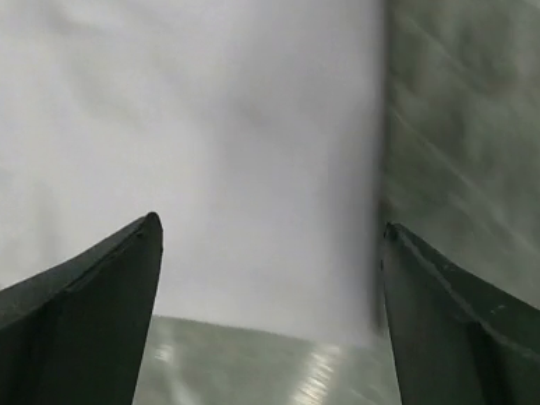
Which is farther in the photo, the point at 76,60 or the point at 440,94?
the point at 76,60

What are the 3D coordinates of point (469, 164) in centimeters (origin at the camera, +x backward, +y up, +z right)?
(-23.8, 1.7, 8.9)

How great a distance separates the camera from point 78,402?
98 mm

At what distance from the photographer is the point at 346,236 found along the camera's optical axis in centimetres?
25.8

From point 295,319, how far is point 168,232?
8.0 centimetres

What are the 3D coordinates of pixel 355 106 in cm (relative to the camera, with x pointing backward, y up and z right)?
(-24.0, 4.3, 3.8)

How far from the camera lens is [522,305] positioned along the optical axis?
3.58 inches

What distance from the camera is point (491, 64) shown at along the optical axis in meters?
0.23

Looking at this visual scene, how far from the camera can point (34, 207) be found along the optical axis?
0.33 m

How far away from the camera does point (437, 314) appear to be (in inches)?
3.71

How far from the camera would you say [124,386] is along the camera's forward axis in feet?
0.41

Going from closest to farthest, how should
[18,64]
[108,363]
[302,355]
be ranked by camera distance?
[108,363]
[302,355]
[18,64]

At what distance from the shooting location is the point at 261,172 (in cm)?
27.0

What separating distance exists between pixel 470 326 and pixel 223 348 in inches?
8.47

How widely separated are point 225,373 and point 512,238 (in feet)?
0.50

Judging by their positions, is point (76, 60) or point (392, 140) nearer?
point (392, 140)

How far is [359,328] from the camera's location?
0.840ft

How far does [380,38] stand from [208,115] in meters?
0.09

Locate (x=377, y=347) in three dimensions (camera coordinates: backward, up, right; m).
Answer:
(-0.254, -0.066, 0.050)

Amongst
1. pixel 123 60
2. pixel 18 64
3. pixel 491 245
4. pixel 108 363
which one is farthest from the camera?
pixel 18 64

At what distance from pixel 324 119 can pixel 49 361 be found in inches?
7.25

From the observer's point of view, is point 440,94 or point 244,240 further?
point 244,240

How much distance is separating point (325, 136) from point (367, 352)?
102mm
